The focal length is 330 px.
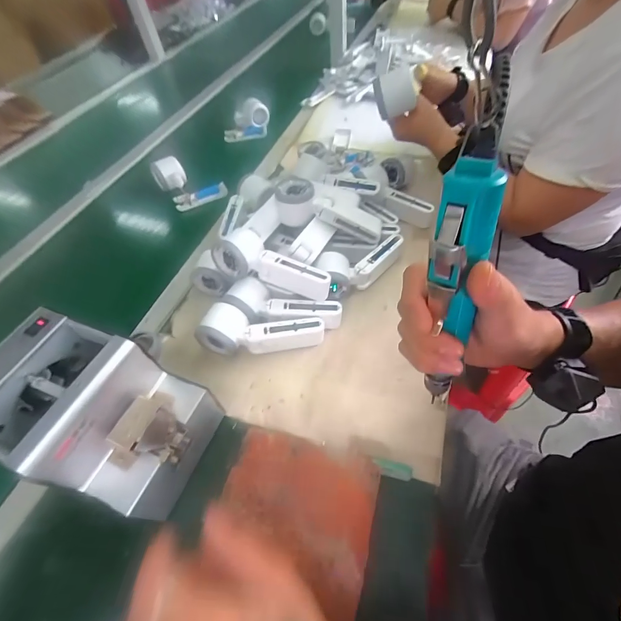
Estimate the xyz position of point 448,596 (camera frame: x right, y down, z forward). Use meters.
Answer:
(0.164, 0.342, 0.394)

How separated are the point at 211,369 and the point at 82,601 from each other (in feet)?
0.822

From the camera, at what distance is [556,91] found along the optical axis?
0.444m

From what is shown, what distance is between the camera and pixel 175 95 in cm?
146.3

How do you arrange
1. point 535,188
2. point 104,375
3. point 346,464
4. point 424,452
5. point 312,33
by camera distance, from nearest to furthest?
point 104,375, point 346,464, point 424,452, point 535,188, point 312,33

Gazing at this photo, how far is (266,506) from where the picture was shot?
1.043 feet

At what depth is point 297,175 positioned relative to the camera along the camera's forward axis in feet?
1.806

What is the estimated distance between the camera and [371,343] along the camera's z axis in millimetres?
450

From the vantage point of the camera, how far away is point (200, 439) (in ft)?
1.247

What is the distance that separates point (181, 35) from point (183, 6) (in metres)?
0.270

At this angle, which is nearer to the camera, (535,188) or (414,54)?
(535,188)

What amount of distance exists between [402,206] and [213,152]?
712mm

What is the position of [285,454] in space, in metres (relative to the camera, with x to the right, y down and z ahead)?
(-0.025, 0.148, 0.343)

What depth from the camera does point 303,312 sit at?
446mm

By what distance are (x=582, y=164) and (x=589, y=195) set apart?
0.060 meters

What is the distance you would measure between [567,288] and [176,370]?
718 millimetres

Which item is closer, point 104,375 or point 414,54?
point 104,375

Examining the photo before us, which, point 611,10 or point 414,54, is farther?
point 414,54

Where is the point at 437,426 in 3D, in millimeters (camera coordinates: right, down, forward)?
(148, 136, 384)

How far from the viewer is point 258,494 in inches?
12.78

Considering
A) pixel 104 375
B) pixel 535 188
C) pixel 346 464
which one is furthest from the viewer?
pixel 535 188

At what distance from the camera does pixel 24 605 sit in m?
0.319

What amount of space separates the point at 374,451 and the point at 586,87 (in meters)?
0.516
